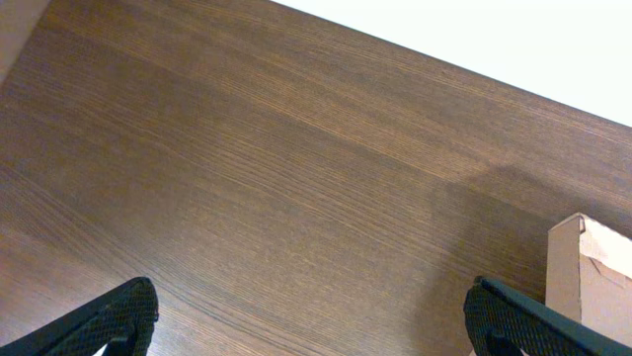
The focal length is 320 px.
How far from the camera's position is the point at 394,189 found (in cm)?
40.4

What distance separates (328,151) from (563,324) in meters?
0.360

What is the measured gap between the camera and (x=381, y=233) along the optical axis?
1.301ft

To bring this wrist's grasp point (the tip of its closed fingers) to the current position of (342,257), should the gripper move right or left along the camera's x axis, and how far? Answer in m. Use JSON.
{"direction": "right", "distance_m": 0.031}

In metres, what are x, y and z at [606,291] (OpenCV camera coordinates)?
(0.301, 0.117, 0.331)

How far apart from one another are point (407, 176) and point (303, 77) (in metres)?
0.191

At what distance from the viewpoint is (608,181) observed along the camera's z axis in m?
0.392

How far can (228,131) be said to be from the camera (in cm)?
42.9

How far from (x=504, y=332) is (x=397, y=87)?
38.7 cm

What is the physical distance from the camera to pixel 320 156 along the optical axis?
0.416 m

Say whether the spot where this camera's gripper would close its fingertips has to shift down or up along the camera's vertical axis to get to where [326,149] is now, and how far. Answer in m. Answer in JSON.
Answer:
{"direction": "up", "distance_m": 0.071}

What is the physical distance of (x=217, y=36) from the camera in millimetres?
453

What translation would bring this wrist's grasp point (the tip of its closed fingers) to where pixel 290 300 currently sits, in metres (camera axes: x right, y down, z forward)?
(-0.032, 0.113, 0.294)

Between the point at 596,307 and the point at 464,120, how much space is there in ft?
0.795

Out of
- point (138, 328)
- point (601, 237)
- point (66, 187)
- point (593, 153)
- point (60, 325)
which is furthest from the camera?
point (66, 187)

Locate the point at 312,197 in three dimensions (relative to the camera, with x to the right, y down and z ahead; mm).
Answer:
(-7, 23, 408)

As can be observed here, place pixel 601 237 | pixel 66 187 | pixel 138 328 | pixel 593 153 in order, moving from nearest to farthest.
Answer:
pixel 138 328, pixel 601 237, pixel 593 153, pixel 66 187

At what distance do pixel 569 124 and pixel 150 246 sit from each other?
0.559m

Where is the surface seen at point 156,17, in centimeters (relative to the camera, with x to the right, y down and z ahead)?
(-23.5, -23.5, 46.3)

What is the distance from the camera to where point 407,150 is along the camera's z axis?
1.351 ft

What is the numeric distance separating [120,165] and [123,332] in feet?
1.361

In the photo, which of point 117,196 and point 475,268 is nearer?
point 475,268

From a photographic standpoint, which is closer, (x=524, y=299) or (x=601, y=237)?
(x=524, y=299)

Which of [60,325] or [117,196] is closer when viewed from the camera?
[60,325]

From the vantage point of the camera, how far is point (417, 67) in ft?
1.408

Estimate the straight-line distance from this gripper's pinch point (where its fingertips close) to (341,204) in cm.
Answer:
31.1

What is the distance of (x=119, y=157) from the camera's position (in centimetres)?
43.0
